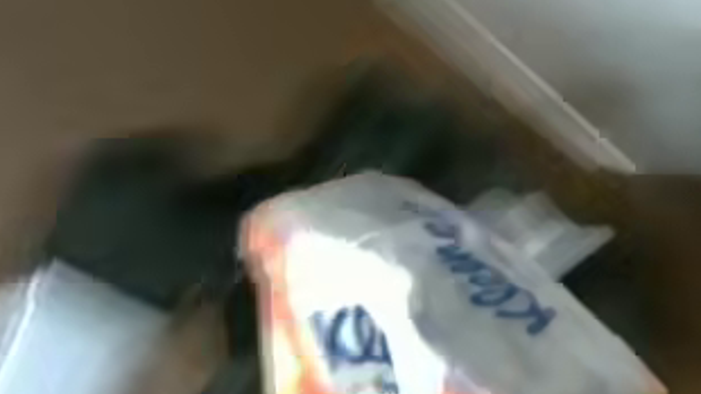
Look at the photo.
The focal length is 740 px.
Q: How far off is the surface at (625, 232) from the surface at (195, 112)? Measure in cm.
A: 52.4 cm
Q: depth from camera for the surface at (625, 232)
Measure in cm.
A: 78.5 cm
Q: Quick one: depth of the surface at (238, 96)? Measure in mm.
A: 933 mm
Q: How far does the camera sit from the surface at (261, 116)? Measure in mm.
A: 934 mm
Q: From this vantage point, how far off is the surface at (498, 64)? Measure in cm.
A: 92.3 cm
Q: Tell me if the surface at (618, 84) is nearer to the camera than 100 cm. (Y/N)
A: Y
